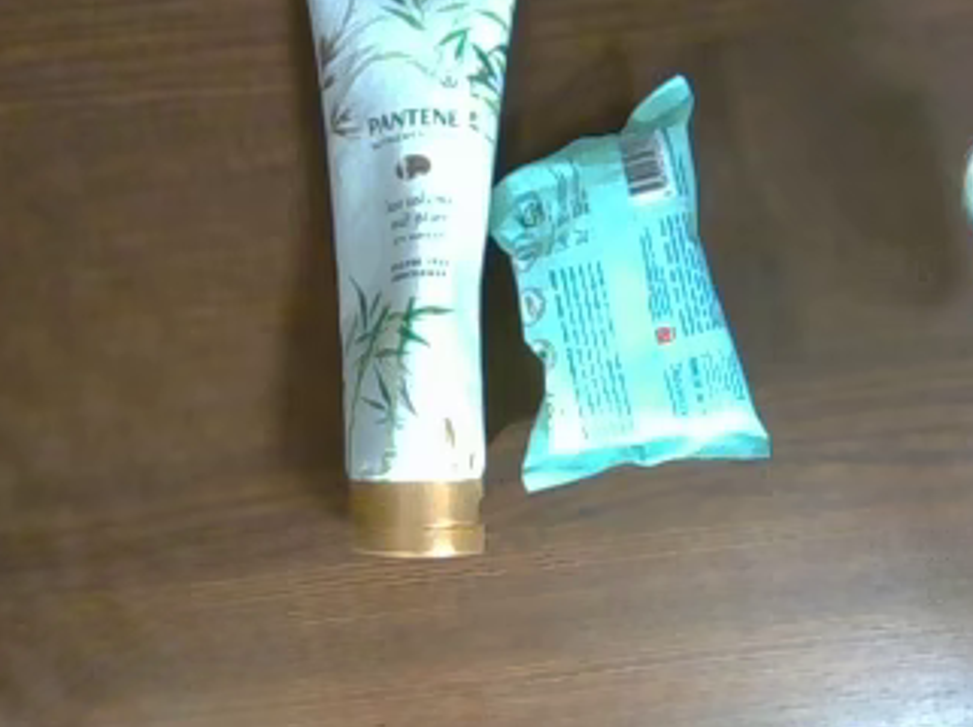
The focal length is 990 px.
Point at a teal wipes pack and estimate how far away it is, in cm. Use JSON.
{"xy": [598, 231], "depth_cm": 32.6}
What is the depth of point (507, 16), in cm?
33.0
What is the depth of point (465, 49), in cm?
32.2
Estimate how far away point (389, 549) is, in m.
0.331
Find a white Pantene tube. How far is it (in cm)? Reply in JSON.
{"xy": [407, 1], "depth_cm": 32.7}
